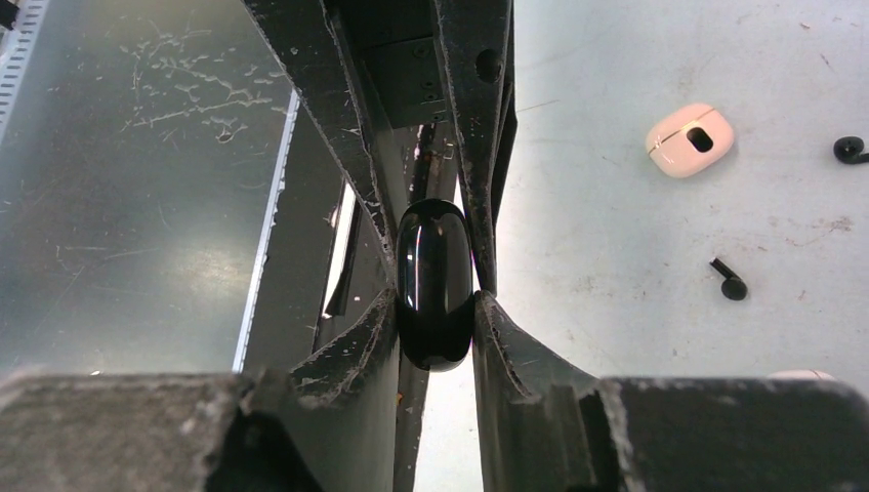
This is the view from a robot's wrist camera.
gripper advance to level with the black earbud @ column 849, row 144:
16 cm
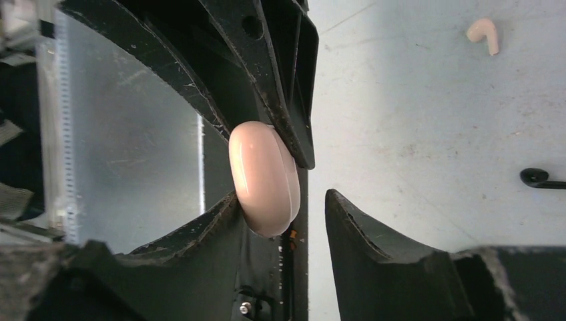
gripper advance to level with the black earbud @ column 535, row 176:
5 cm
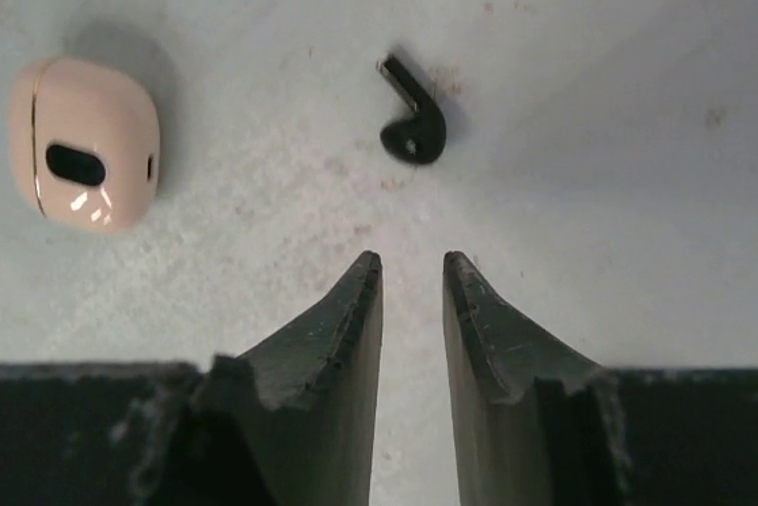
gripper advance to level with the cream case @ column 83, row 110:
4 cm
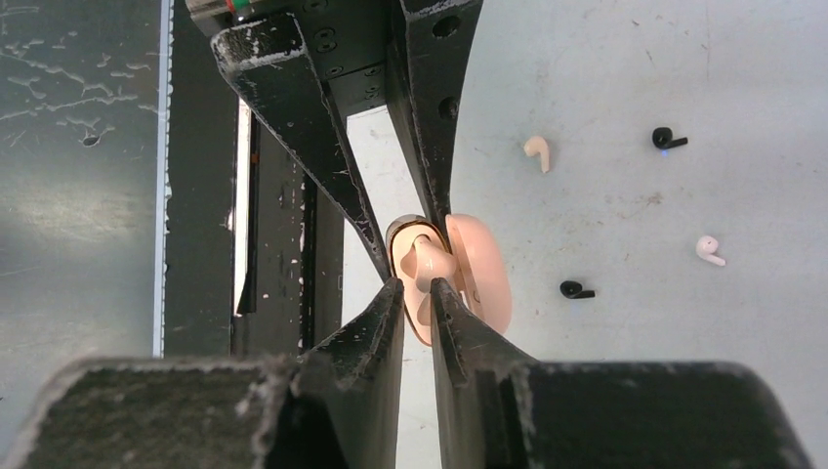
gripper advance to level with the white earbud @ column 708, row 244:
13 cm
